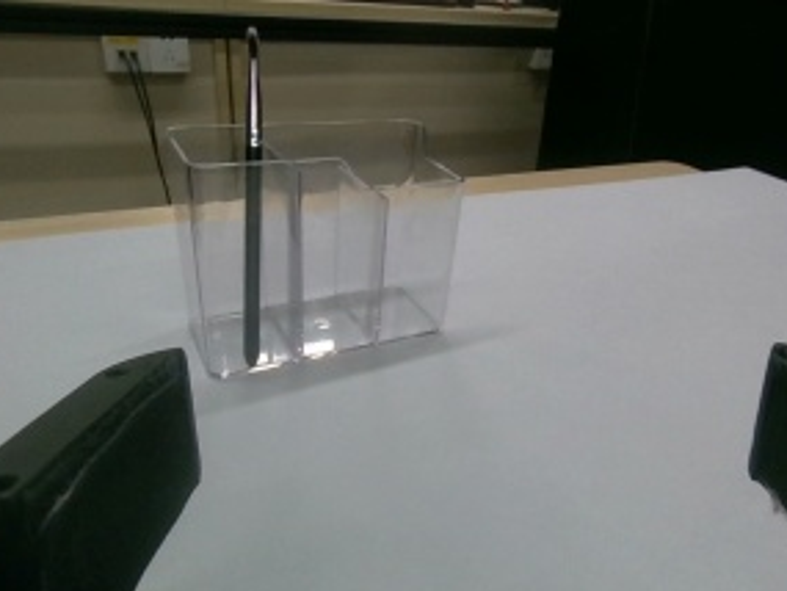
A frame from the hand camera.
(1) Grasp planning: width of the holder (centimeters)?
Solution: 12.7 centimetres or so.
